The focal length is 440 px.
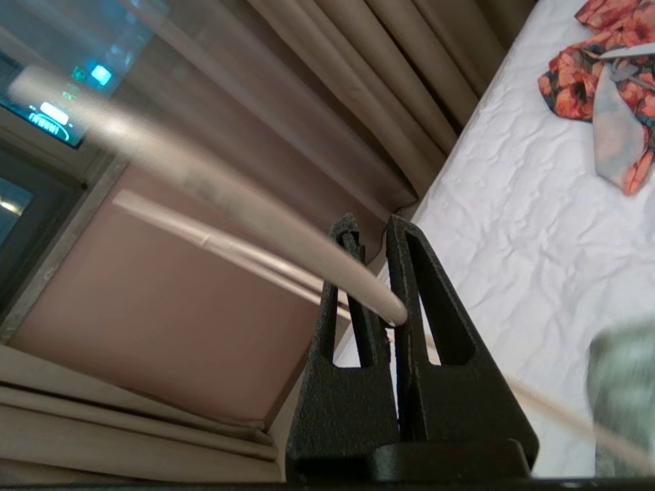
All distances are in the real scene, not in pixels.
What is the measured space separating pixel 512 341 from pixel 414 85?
1221 millimetres

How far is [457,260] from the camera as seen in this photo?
922mm

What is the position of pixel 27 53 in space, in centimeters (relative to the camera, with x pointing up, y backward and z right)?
(52.9, -122.6, -82.5)

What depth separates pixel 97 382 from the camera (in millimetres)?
1375

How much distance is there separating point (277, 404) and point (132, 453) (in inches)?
28.33

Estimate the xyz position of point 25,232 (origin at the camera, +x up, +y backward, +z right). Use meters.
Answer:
(0.040, -1.402, -0.950)

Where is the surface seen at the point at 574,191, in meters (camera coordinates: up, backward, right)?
(0.101, -0.803, 0.465)

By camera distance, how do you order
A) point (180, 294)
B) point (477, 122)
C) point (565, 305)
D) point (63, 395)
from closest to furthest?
point (565, 305), point (477, 122), point (63, 395), point (180, 294)

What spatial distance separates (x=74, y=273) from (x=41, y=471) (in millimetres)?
574

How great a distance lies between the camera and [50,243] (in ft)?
4.54

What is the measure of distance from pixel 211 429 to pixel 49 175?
1054 millimetres

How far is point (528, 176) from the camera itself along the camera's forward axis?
0.89 metres

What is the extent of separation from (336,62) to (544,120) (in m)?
0.84

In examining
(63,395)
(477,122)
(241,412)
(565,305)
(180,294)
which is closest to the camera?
(565,305)

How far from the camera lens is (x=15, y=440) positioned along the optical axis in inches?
46.50

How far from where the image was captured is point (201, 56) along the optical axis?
1475 millimetres

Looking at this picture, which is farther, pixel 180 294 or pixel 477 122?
pixel 180 294

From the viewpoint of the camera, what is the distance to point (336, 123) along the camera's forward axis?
179.9 centimetres

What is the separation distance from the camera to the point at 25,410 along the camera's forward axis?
123.4cm

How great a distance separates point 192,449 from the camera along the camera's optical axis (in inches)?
60.69

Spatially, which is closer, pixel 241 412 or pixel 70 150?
pixel 70 150

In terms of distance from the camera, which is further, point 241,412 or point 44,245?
point 241,412

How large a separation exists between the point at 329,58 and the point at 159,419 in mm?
1391
